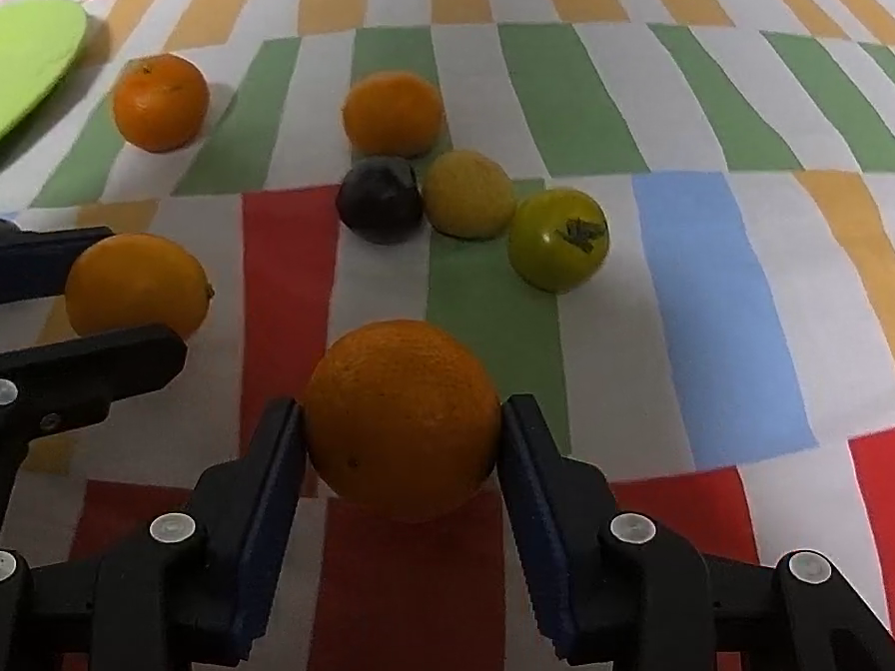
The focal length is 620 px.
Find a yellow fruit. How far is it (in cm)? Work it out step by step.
Position in the image: (469, 194)
Edges: (422, 195), (515, 195)
Size in pixels = 515 − 422 = 93 px
Real size ≈ 2.8 cm
Depth = focal length × real size ÷ size in pixels = 620 × 2.8 ÷ 93 = 18.7 cm
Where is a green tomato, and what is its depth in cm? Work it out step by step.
Position in the image: (558, 240)
Edges: (558, 188), (558, 294)
Size in pixels = 294 − 188 = 106 px
Real size ≈ 3.0 cm
Depth = focal length × real size ÷ size in pixels = 620 × 3.0 ÷ 106 = 17.5 cm
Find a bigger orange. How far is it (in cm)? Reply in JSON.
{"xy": [402, 417], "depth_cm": 10.2}
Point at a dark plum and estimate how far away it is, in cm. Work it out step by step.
Position in the image: (381, 199)
Edges: (366, 161), (391, 244)
Size in pixels = √((391 − 366)² + (244 − 161)²) = 87 px
Real size ≈ 2.7 cm
Depth = focal length × real size ÷ size in pixels = 620 × 2.7 ÷ 87 = 19.2 cm
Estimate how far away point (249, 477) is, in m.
0.09
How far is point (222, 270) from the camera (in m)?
0.19
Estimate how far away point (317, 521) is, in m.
0.14
